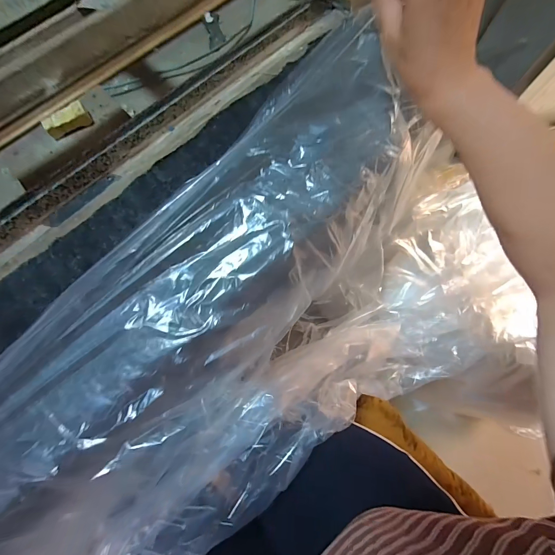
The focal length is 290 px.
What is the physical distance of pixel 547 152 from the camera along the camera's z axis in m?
0.237

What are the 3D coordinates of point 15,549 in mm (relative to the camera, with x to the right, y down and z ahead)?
(-274, 284, 303)

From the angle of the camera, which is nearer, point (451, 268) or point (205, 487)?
point (205, 487)

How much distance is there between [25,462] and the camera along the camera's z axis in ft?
0.871

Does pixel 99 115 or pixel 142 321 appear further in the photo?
pixel 99 115

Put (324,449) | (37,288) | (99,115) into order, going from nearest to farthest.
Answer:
(37,288) < (99,115) < (324,449)

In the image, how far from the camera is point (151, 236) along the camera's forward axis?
30.9 centimetres

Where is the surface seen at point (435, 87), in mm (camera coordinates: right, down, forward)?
(142, -171, 260)

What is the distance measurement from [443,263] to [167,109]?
2.094 feet

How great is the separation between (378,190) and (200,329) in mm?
268

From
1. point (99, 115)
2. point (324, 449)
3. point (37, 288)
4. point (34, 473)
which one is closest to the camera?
point (34, 473)

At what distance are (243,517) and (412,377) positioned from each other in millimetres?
481

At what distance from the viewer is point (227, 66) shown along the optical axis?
1.205 feet

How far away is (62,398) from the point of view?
282mm

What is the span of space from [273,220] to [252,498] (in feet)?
1.058

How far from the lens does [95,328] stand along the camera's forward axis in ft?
0.980

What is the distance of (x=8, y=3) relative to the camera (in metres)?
0.344

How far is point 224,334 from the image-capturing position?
0.992 ft

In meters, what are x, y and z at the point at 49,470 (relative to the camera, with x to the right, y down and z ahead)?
(-0.206, 0.175, 0.262)

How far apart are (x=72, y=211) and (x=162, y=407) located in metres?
0.251

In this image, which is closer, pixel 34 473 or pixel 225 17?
pixel 34 473

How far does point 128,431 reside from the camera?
283 mm

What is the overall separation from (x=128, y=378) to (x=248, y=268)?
0.527 ft
